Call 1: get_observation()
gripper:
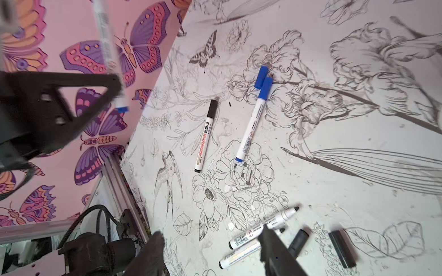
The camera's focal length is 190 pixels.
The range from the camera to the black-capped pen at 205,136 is 15 inches.
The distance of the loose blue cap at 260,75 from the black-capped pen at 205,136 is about 6 inches.
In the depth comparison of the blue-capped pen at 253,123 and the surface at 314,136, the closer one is the surface at 314,136.
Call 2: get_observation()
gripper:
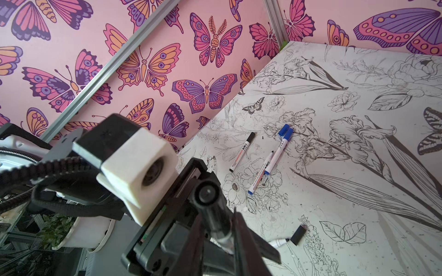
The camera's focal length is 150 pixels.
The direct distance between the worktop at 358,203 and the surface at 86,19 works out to 32 inches.
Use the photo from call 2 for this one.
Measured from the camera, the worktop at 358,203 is 11 inches away.
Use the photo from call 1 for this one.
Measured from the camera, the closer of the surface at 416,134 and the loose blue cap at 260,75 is the surface at 416,134.
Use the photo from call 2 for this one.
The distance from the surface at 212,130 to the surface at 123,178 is 23 inches.
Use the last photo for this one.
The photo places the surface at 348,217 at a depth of 11 inches.
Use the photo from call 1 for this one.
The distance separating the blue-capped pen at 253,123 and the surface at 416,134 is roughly 7 inches.
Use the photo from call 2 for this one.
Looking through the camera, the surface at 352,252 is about 10 inches away.
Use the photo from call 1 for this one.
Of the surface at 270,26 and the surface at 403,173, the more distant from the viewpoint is the surface at 270,26.
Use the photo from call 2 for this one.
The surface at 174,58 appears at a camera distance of 24 inches.
